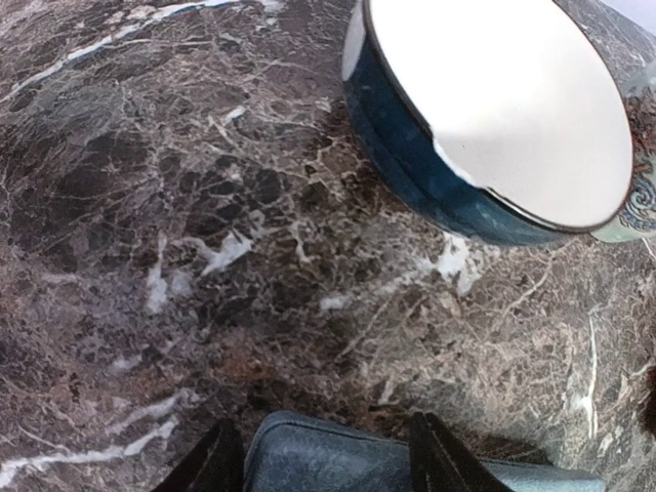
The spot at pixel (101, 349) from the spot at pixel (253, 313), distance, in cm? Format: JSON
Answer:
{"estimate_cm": 5.9}
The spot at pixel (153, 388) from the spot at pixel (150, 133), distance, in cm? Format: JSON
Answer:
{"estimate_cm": 9.7}
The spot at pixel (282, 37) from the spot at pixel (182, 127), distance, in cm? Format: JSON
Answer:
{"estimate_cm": 6.4}
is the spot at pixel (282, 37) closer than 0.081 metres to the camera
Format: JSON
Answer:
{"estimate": false}
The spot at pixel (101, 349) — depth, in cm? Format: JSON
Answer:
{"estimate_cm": 10.8}
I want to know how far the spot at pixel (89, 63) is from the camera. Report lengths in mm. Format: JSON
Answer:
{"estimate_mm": 125}
